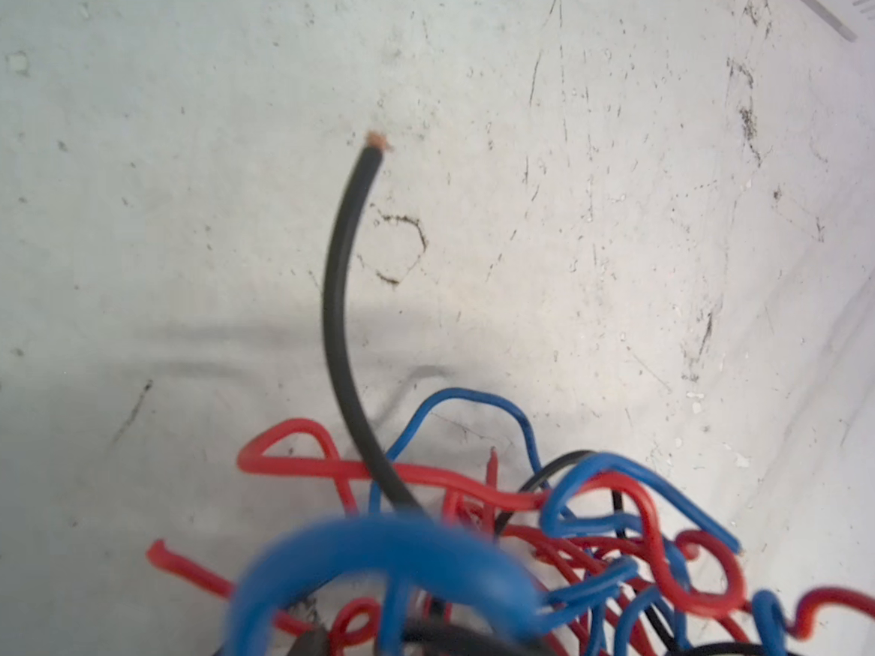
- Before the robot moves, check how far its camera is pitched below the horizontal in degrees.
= 56
